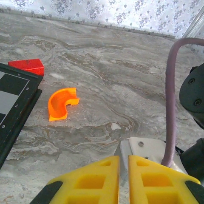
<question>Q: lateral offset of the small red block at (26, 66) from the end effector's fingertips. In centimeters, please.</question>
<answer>19.4 cm to the left.</answer>
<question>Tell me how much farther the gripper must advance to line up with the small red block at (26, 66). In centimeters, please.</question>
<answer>Approximately 26.2 cm.</answer>
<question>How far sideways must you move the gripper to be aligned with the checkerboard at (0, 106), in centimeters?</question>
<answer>18.7 cm to the left.</answer>
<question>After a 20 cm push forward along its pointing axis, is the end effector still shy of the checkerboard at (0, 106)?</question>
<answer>No.</answer>
